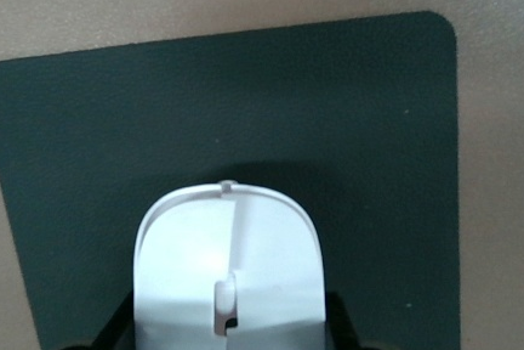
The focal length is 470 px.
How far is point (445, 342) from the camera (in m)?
0.19
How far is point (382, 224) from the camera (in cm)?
17.4
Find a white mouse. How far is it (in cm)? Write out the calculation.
Location: (229, 293)
Edge pixels: (135, 311), (324, 309)
Size in pixels = √((324 − 135)² + (311 − 309)²) = 189 px
Physical size ≈ 5.3 cm
Depth = focal length × physical size ÷ size in pixels = 470 × 5.3 ÷ 189 = 13.2 cm
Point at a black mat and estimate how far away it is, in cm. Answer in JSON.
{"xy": [237, 125], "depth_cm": 16.5}
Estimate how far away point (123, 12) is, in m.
0.16
